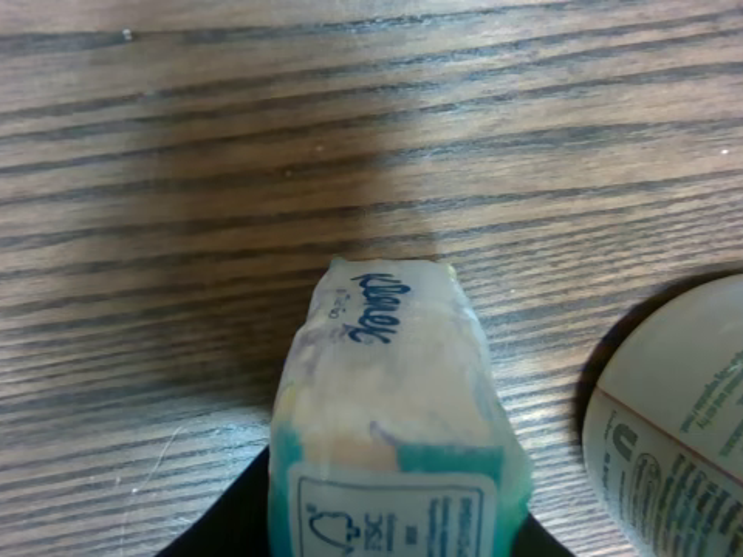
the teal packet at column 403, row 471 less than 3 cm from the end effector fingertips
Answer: Nope.
